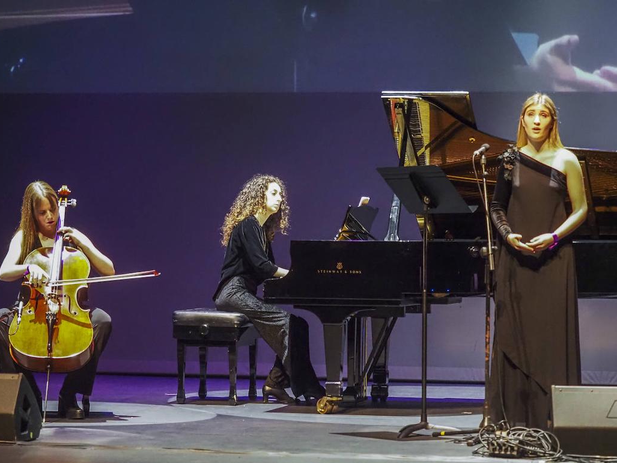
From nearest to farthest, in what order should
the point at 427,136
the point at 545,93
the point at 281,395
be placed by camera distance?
the point at 427,136 < the point at 281,395 < the point at 545,93

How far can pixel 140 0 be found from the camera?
13.6 meters

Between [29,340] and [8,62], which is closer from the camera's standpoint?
[29,340]

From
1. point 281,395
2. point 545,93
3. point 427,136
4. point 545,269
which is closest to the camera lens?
point 545,269

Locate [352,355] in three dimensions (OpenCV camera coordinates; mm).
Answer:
(254, 714, 10409)

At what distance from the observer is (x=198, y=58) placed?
1360cm

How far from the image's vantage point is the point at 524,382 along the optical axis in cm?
734

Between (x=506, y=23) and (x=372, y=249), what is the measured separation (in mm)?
4074

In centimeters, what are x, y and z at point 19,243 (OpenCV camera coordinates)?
(-144, 6, 898)

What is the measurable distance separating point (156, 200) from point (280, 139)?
1.14 meters

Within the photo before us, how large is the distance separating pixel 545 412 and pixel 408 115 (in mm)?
1965

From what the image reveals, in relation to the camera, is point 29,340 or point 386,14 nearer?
point 29,340

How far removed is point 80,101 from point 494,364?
7.57 meters

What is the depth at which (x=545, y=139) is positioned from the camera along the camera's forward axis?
7388 mm

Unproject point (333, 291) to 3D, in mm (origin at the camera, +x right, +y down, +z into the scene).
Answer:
(128, 312, 9384)

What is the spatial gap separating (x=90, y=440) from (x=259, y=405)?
2.86 meters

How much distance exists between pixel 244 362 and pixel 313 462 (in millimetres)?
7324

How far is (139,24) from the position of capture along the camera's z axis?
13.6m

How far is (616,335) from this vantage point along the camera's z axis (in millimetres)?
13116

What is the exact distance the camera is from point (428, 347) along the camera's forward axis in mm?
13447

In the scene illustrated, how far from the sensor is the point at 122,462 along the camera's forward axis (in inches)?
261

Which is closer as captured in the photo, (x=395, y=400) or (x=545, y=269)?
(x=545, y=269)

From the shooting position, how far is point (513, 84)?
12991 millimetres
